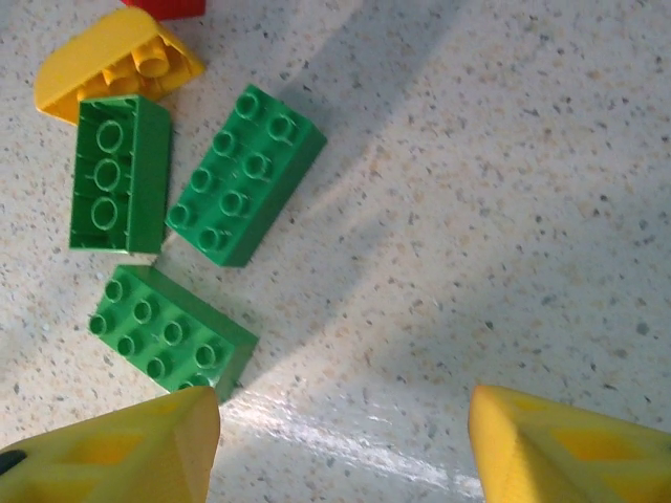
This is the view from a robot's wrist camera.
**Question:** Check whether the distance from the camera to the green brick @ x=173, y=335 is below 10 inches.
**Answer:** yes

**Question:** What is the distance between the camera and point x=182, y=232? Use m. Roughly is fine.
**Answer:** 0.16 metres

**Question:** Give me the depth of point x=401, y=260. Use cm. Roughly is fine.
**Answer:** 15 centimetres

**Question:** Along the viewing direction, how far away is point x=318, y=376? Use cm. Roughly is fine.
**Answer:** 16 centimetres

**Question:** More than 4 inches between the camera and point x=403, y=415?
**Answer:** yes

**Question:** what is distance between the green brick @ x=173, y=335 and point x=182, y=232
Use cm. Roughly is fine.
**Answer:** 4 centimetres

